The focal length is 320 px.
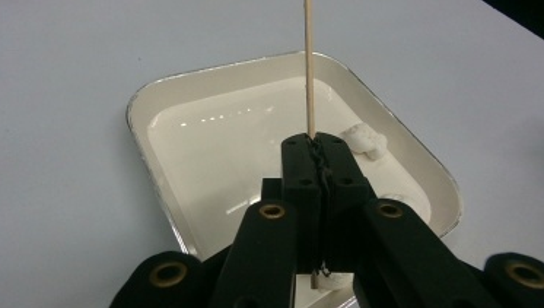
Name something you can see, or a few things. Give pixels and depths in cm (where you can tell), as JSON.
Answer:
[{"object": "shallow white rectangular tray", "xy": [143, 110], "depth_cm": 17.8}, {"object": "thin wooden skewer", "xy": [308, 56]}]

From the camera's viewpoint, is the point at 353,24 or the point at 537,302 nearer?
the point at 537,302

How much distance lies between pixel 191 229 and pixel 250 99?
3.84 inches

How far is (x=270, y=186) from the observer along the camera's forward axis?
0.090 meters

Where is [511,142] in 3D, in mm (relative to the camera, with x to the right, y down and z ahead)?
(188, -9, 242)

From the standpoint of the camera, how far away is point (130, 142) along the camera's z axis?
0.178 meters

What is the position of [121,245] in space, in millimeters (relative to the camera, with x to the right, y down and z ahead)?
(-67, 41, 144)

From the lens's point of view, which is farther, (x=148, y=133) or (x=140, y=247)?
(x=148, y=133)

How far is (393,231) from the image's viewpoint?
66 millimetres

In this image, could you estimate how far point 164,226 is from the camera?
0.153 m

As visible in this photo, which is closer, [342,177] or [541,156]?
[342,177]

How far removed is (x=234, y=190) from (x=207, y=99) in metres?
0.068

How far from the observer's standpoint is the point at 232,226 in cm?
15.8

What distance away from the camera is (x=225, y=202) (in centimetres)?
16.5

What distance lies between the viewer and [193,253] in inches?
5.52

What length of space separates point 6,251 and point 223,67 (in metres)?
0.142

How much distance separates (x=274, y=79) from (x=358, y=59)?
0.089 metres

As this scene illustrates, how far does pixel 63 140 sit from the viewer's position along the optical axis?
17.1cm
